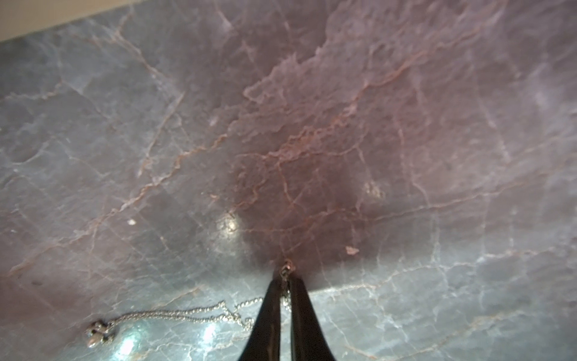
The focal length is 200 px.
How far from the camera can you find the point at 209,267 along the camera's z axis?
0.09 metres

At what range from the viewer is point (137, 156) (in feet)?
0.25

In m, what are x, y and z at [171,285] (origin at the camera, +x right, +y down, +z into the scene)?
(-0.055, 0.050, 0.098)

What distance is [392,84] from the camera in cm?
6.7

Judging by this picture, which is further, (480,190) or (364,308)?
(364,308)

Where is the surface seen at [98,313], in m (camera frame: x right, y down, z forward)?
(-0.097, 0.066, 0.105)

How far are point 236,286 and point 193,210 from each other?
0.04 meters

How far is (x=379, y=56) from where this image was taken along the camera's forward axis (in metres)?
0.06

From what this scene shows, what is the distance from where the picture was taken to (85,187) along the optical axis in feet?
0.27

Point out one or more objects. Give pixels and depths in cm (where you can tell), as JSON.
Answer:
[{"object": "pendant", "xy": [100, 333], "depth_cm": 10.9}, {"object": "chain", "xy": [187, 312]}]

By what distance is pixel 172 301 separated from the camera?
0.334ft

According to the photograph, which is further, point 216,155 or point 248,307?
point 248,307

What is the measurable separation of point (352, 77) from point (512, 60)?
0.05 metres

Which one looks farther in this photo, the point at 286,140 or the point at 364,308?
the point at 364,308

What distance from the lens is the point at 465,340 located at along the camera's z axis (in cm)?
10.9

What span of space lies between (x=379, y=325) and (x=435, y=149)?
0.290 ft

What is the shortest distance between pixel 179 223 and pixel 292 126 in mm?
61

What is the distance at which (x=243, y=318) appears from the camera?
10.5 centimetres
